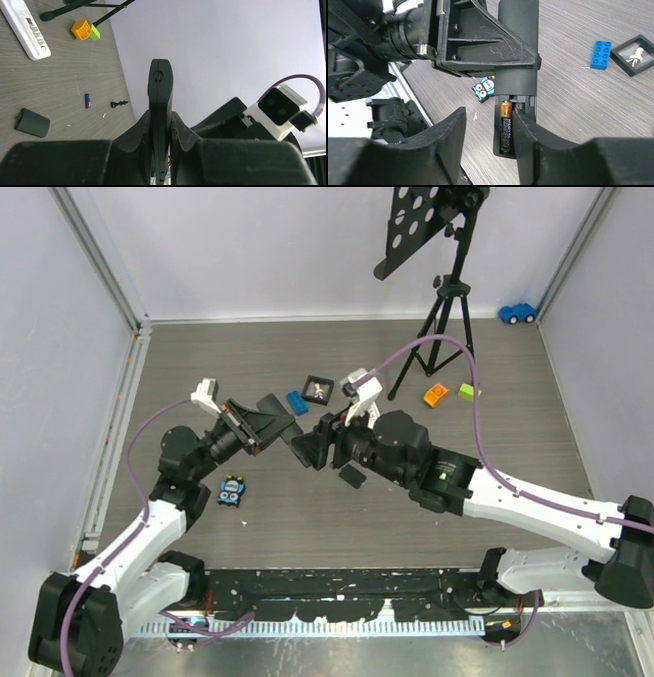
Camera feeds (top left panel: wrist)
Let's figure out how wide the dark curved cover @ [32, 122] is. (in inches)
My estimate is 1.5 in.
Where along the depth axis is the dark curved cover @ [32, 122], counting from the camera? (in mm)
Roughly 293 mm.
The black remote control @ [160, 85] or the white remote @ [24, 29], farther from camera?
That's the white remote.
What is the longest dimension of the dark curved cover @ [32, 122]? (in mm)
It's 54 mm long.
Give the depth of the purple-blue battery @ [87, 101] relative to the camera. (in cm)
Looks like 46.9 cm.
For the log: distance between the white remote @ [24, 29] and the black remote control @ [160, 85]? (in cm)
Best guess: 34.9 cm.
